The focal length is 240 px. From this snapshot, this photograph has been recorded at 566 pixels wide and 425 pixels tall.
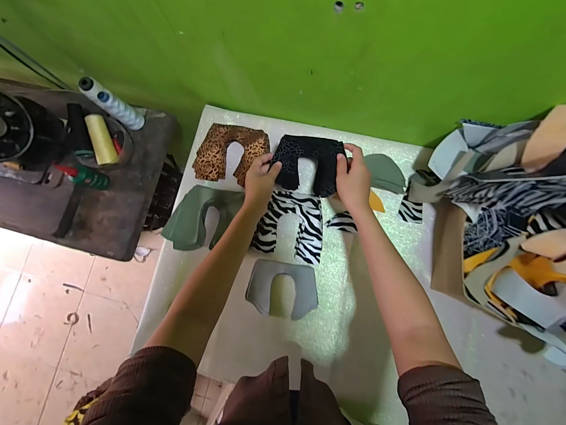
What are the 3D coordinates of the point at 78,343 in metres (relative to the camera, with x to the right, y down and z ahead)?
(-1.059, 0.680, 1.248)

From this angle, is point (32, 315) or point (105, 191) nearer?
point (105, 191)

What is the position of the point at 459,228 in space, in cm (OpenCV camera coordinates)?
(31.8, 2.9, 43.5)

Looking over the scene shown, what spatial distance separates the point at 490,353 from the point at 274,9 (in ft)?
2.340

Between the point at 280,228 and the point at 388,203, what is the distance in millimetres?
246

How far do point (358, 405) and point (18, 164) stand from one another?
3.087 ft

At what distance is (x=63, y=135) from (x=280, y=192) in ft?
1.861

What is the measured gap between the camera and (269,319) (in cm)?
52.0

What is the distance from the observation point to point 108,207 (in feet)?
1.956

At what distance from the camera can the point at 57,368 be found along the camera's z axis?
1208mm

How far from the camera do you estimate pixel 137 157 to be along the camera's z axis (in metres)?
0.610

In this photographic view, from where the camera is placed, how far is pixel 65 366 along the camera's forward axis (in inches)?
48.11

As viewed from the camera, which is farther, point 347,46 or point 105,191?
point 105,191

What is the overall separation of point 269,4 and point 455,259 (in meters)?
0.496

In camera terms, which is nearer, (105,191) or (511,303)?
(511,303)

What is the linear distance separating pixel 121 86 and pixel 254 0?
1.721 feet

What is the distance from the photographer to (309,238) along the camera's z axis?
53.2cm

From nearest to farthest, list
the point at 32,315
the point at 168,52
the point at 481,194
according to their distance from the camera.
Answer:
1. the point at 481,194
2. the point at 168,52
3. the point at 32,315

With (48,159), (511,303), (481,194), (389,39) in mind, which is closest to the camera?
(389,39)

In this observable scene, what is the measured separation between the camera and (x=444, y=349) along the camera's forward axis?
300 mm

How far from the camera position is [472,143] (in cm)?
47.8

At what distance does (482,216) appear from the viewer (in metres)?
0.420

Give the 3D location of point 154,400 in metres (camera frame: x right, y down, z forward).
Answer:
(-0.126, 0.185, 0.237)
